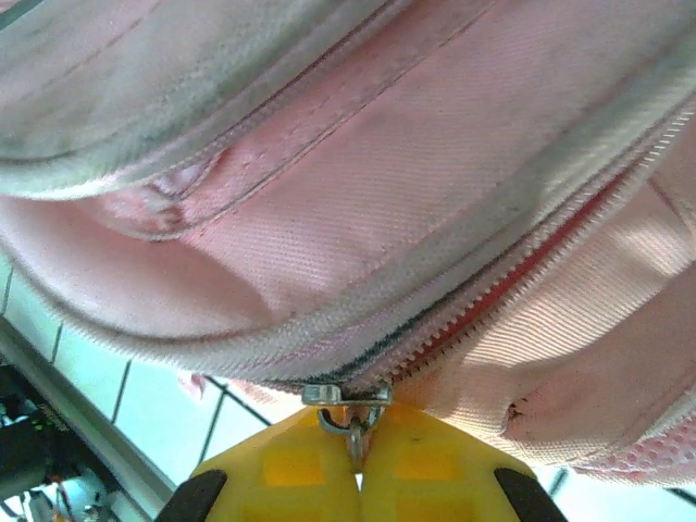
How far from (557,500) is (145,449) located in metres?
0.305

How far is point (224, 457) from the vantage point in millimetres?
68

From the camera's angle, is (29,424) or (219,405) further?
(29,424)

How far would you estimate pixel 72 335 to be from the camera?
0.390m

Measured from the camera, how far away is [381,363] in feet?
0.277

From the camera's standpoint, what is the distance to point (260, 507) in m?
0.059

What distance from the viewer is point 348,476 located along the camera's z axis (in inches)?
2.43

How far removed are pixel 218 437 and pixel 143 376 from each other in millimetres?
88

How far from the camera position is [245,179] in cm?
9.6

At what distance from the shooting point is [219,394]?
1.001ft

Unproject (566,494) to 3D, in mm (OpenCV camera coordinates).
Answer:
(103, 108, 201)

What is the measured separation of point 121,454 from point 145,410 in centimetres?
5.6

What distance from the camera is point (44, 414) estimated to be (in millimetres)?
402

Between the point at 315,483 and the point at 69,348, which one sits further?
the point at 69,348

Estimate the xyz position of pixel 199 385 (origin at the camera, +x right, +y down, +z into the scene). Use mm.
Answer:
(-109, 88, 315)

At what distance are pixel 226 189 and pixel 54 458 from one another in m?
0.422
